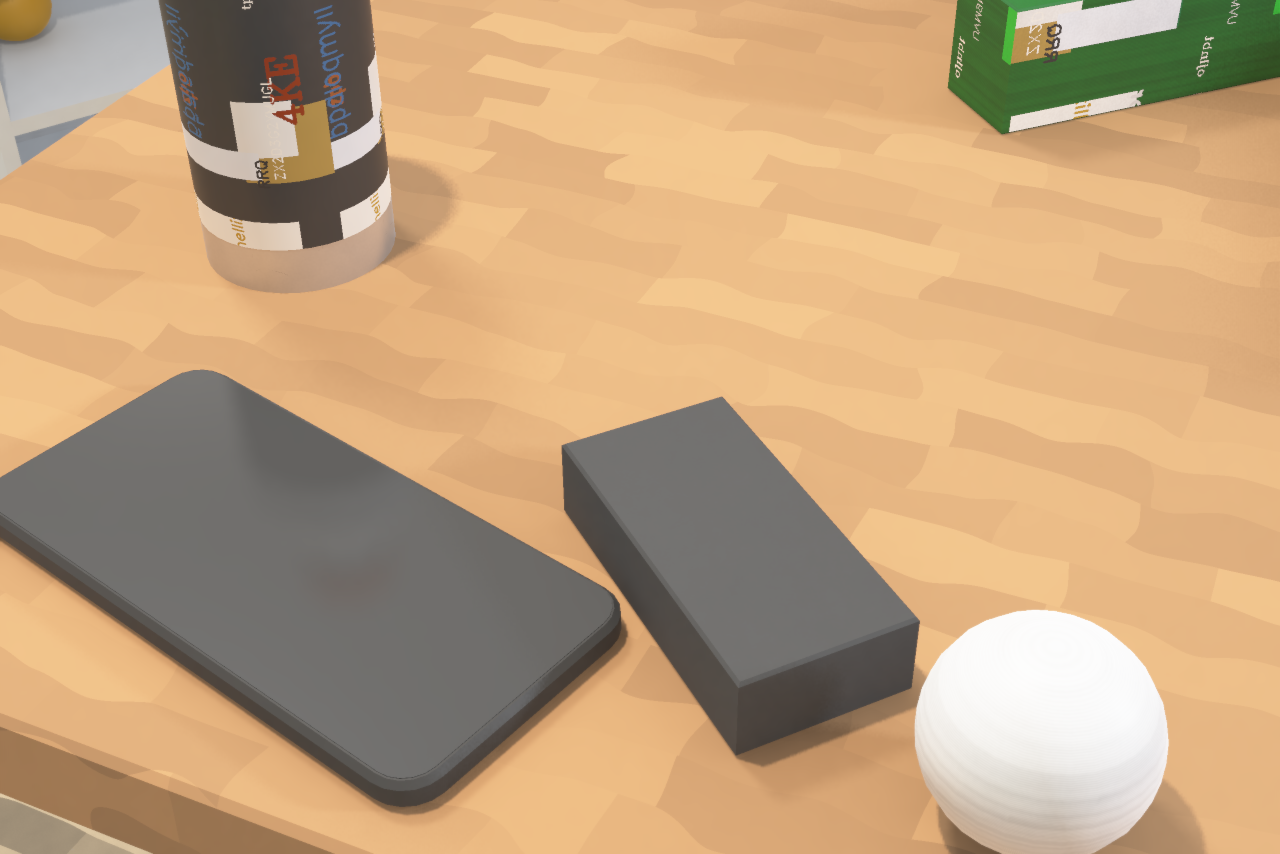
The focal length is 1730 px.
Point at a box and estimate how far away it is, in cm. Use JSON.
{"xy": [738, 573], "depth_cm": 38.5}
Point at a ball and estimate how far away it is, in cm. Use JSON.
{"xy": [1041, 734], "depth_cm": 32.1}
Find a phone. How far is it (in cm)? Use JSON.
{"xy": [309, 581], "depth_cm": 40.5}
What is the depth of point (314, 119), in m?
0.486
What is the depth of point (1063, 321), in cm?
50.2
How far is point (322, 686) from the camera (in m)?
0.379
